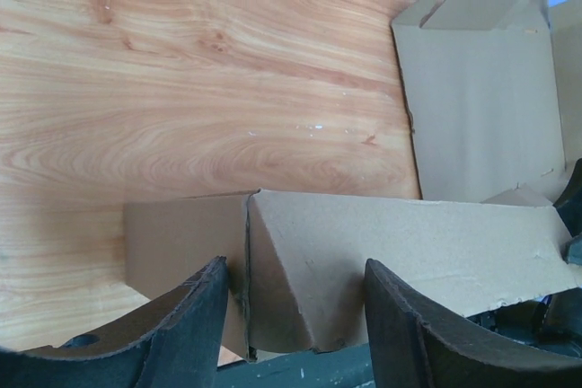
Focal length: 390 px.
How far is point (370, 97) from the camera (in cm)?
43.8
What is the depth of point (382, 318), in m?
0.114
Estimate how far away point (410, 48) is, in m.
0.477
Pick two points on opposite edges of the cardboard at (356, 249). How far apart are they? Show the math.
True size ≈ 5.7 cm
Edges: (351, 196), (366, 340)
Apparent size = √((366 - 351)² + (340 - 196)²) = 145 px
